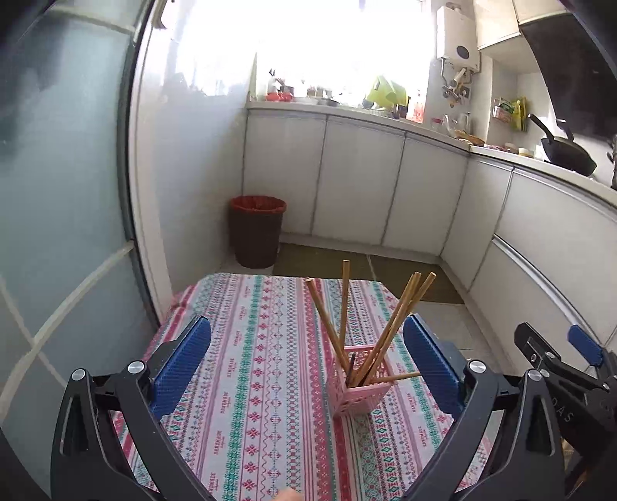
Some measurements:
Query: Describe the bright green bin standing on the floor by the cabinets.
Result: The bin by the cabinets isn't green; it's dark brown with a reddish rim.
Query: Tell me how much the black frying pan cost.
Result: I can't tell the frying pan's price from the photo.
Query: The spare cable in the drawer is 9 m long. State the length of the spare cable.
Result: The spare cable is 9 m long.
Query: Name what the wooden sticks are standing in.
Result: A pink plastic basket
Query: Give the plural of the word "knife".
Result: Knives
Query: I'd like the distance from the camera to the patterned tablecloth at (262, 347). Tell me briefly.
Result: About 0.408 metres.
Query: Give the depth of point (286, 241) relative to the camera. Tell me briefly.
Result: Close to 1.325 metres.
Query: What's the camera's distance to the pink perforated utensil holder at (356, 381)? Tell me briefly.
Result: About 0.294 metres.
